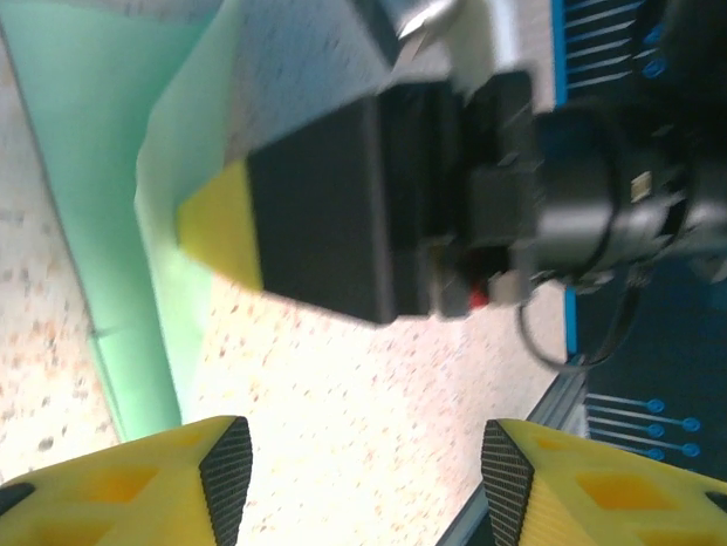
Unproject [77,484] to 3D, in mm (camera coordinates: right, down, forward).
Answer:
(-40, 30, 64)

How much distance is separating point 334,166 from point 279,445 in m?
0.140

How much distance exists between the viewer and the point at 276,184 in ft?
0.376

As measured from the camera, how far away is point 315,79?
21.6 centimetres

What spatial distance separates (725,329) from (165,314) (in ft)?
2.109

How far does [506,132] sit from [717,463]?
68.7 cm

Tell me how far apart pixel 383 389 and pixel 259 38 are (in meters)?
0.191

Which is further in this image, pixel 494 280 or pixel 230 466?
pixel 494 280

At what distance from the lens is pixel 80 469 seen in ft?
0.218

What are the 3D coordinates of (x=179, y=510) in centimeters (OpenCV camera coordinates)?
(-2.5, 3.3, 6.3)

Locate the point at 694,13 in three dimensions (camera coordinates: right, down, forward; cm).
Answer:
(9.1, -7.1, 12.4)

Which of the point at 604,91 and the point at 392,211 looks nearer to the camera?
the point at 392,211

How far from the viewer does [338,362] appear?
23.4 cm

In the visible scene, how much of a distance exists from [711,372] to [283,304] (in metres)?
0.602

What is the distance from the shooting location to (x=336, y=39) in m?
0.227

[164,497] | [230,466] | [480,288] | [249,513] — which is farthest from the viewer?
[249,513]

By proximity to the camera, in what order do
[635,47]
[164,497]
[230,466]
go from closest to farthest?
[164,497] → [230,466] → [635,47]

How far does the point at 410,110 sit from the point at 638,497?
0.314 ft

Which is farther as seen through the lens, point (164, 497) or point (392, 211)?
point (392, 211)

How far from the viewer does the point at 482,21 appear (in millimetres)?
139

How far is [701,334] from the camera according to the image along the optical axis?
0.565 m

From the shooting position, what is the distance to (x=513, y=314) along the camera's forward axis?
0.431 metres

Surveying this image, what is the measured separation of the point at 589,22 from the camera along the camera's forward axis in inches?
22.24
